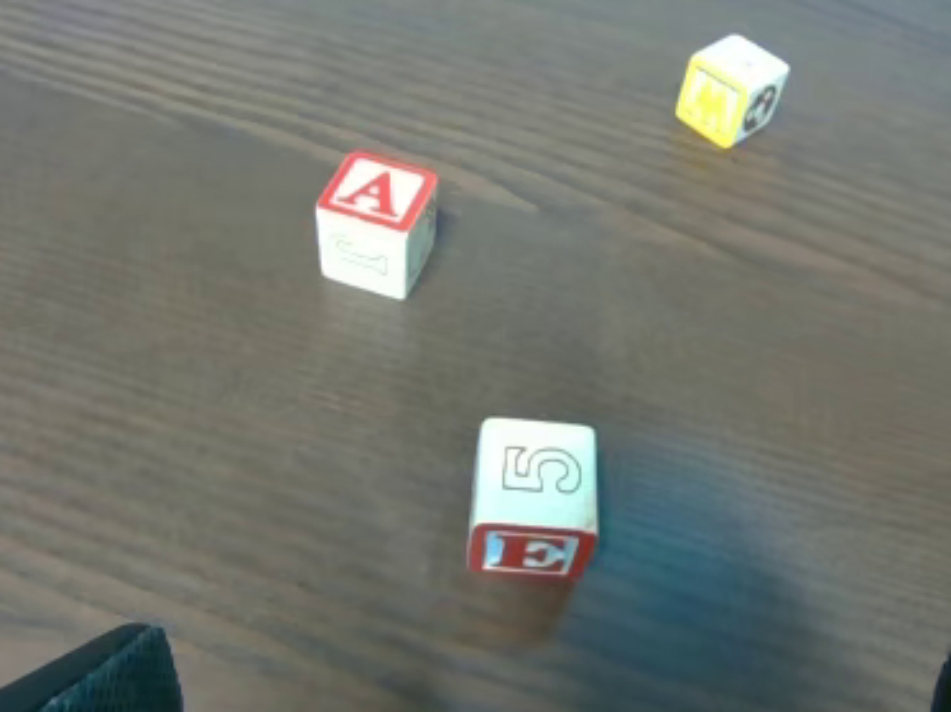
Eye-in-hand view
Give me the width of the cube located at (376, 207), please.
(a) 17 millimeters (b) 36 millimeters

(b)

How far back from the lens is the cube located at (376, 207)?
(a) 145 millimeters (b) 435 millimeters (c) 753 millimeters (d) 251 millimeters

(d)

